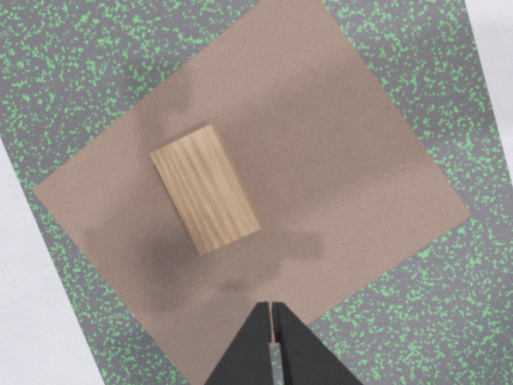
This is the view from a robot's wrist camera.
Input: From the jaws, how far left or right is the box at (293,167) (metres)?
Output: Right by 0.020 metres.
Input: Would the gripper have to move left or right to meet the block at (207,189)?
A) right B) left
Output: B) left
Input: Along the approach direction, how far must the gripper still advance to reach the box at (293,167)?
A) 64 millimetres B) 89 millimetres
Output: B) 89 millimetres
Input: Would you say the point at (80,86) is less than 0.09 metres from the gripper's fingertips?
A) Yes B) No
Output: B) No
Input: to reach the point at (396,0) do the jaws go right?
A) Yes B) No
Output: A) Yes
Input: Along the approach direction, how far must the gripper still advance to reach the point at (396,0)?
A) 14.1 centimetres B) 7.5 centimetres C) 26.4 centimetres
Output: A) 14.1 centimetres
